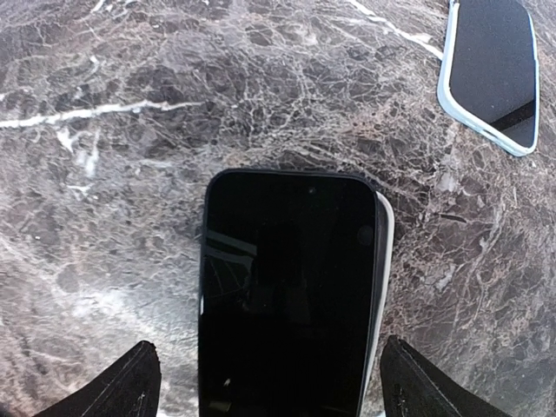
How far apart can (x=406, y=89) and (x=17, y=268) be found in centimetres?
25.5

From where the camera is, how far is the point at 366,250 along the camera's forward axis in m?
0.114

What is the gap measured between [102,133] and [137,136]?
0.96 inches

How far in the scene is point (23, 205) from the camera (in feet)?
0.464

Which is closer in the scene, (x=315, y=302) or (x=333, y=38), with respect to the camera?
(x=315, y=302)

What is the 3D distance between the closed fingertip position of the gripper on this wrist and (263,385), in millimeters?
28

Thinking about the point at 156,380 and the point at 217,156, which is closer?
the point at 156,380

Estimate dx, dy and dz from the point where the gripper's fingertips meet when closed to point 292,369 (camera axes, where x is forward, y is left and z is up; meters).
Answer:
(0.017, -0.009, -0.014)

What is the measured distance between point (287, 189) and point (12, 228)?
17.3cm

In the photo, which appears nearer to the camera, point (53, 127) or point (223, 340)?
point (223, 340)

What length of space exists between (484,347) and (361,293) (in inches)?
3.80

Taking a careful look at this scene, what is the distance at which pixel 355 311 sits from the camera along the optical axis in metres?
0.111

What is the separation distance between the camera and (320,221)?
116 millimetres

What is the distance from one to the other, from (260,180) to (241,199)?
1.1 centimetres

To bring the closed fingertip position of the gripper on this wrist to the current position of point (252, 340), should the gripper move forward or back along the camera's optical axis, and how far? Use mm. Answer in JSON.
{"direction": "forward", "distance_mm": 19}

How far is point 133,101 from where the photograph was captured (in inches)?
5.81

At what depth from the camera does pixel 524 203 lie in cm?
13.6

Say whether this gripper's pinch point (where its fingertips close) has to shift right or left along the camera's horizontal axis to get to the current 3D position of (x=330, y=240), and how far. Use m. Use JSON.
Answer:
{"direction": "right", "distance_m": 0.023}

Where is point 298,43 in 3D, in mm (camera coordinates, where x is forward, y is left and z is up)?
(150, -16, 93)

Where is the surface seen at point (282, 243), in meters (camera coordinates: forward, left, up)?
(0.116, -0.005, -0.013)

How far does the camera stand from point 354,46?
0.150 m

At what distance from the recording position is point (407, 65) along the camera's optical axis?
14.8 centimetres

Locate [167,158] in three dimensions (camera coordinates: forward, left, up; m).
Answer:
(0.143, 0.052, 0.026)

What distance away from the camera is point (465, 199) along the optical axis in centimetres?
13.7
